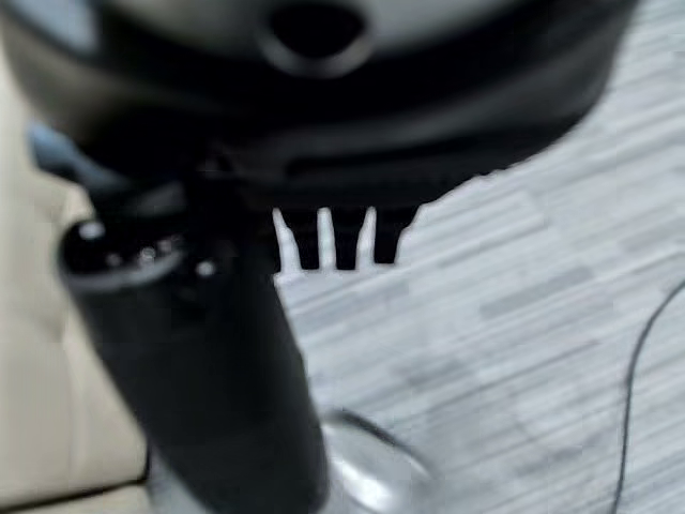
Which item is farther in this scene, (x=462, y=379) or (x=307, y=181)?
(x=462, y=379)

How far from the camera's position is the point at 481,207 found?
0.730m

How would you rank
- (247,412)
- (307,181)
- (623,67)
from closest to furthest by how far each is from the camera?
(307,181), (247,412), (623,67)

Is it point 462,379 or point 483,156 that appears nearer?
point 483,156

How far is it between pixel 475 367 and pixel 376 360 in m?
0.182

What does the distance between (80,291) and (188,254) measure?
2.1cm

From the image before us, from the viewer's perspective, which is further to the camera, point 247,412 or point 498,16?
point 247,412

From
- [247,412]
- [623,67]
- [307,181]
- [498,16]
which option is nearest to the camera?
[498,16]

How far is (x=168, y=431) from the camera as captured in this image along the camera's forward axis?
0.269ft

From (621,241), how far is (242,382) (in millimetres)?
819

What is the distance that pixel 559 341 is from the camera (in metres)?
0.591

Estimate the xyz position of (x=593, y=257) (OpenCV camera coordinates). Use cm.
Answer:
(50.2, -2.1, 64.3)

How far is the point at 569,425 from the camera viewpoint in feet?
1.760

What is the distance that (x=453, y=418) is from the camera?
22.27 inches

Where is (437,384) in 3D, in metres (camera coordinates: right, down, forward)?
(0.176, 0.214, 0.591)

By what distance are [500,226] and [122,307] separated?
756 mm

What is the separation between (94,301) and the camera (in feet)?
0.208

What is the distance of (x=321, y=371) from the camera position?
0.635 meters

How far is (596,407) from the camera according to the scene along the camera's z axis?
54.1cm

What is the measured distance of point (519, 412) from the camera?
555mm

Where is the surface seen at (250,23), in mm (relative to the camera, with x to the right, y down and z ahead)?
(-11, -30, 40)

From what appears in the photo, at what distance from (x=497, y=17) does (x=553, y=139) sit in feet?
0.098

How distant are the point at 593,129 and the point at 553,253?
354 millimetres
